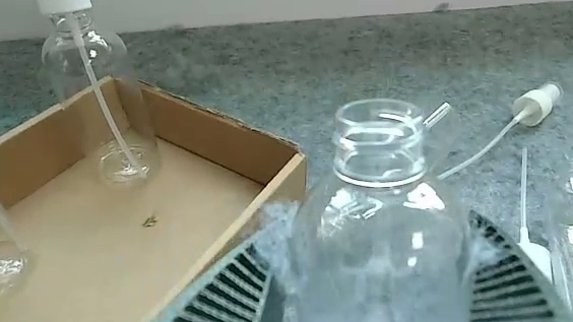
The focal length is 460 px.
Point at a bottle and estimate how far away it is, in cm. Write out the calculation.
Position in the image: (86, 67)
Opposite edges: (41, 69), (114, 34)
Apparent size = sqrt((114 - 41)^2 + (69 - 34)^2) = 81 px
Real size ≈ 4.0 cm
Depth = focal length * real size / apparent size = 460 * 4.0 / 81 = 22.7 cm
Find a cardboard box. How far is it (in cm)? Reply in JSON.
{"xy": [107, 271], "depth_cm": 23.7}
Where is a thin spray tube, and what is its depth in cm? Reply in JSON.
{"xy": [75, 27], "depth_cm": 22.4}
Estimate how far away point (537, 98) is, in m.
0.33
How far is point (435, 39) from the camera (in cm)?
42.5
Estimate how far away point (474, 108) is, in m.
0.35
